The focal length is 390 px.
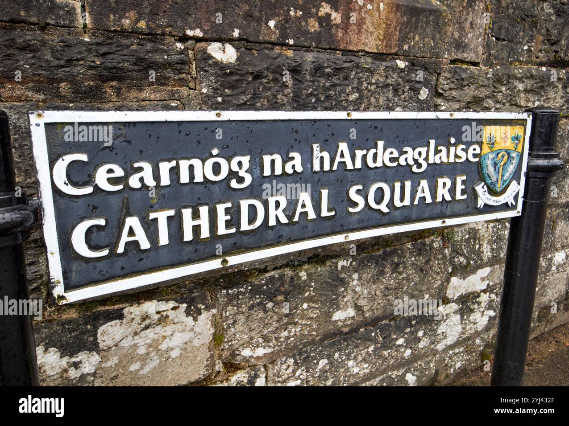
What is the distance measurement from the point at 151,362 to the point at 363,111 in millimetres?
1086

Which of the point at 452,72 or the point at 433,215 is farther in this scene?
the point at 452,72

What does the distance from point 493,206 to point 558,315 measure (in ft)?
6.25

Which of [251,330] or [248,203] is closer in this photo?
[248,203]

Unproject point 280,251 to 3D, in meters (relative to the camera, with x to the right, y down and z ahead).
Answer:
(-0.01, 0.11, 1.14)

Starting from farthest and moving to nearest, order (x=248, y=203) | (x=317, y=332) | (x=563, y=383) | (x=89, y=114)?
1. (x=563, y=383)
2. (x=317, y=332)
3. (x=248, y=203)
4. (x=89, y=114)

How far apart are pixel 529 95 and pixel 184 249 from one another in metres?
2.03

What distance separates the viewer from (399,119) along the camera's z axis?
124cm

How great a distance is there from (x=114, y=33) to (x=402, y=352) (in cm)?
179

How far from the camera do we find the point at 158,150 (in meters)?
0.94

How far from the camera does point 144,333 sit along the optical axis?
130 centimetres

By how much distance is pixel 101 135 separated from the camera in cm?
87

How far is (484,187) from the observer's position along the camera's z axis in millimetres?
1389

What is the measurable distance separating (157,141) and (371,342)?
4.42 feet

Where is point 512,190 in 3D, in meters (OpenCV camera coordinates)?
(0.82, -0.08, 1.40)

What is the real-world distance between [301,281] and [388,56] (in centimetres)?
97

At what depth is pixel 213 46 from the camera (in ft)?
4.05

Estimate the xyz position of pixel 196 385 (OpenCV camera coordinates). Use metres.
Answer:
(-0.33, 0.64, 1.45)

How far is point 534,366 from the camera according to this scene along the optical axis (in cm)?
238

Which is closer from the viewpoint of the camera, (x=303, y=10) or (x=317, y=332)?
(x=303, y=10)

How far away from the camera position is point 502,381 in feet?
4.83

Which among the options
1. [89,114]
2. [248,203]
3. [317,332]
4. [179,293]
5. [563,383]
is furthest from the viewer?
[563,383]

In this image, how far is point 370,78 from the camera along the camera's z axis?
5.05 feet
